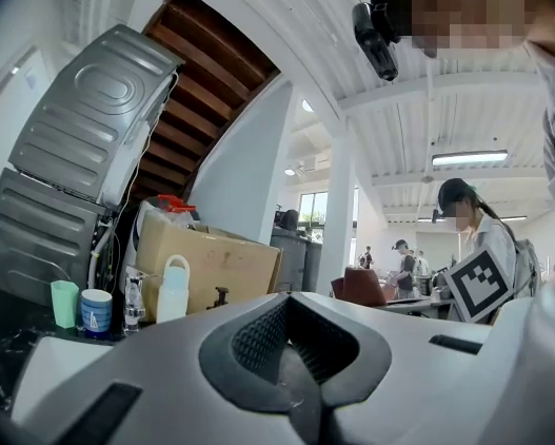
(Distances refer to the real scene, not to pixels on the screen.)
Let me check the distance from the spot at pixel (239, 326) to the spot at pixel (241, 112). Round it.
1.9 metres.
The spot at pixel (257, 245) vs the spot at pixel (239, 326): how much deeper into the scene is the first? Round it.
0.6 metres.
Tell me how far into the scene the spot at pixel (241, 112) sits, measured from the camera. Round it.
1.5 metres.
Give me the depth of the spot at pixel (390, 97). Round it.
1.1 metres.
